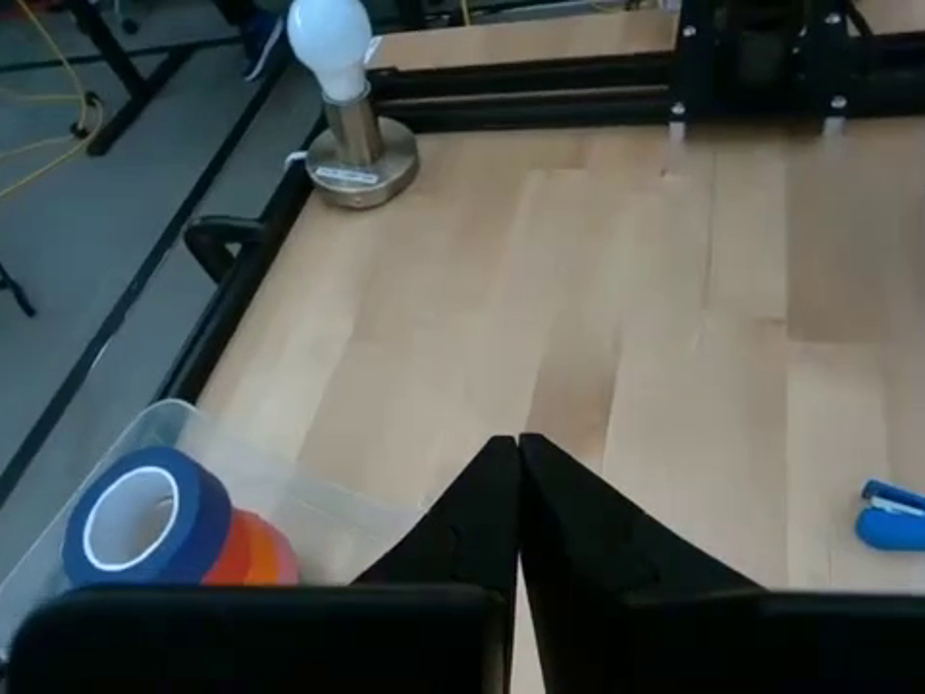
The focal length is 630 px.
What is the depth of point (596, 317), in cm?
40.6
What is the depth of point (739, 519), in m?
0.313
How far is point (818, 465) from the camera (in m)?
0.319
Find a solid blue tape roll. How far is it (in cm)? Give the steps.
Location: (147, 531)
Opposite edges: (69, 517), (231, 514)
Span in pixels = sqrt((231 - 69)**2 + (517 - 514)**2) = 162 px
True span ~ 6.5 cm
Distance from the camera = focal length * true span / span in pixels = 630 * 6.5 / 162 = 25.3 cm
